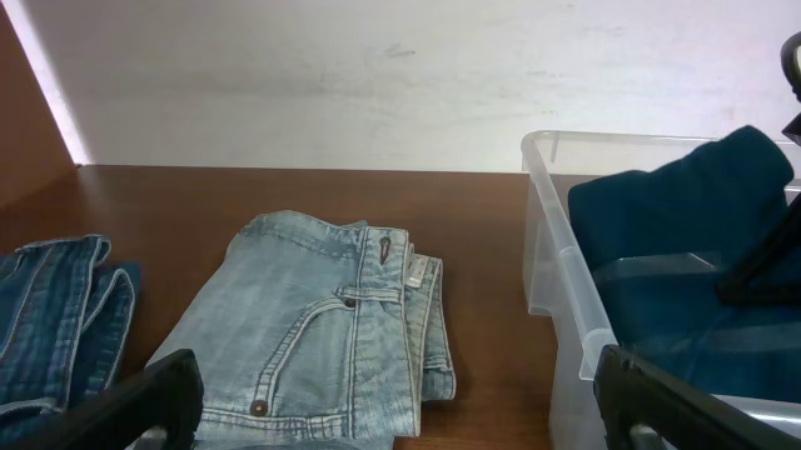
In this image, the light blue jeans at (307, 326) sit on the gripper's left.
Along the gripper's pointing direction, the light blue jeans at (307, 326) lie ahead of the fingertips by 164 millimetres.
Depth-wise, along the approach, the container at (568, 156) lies in front of the fingers by 279 millimetres.
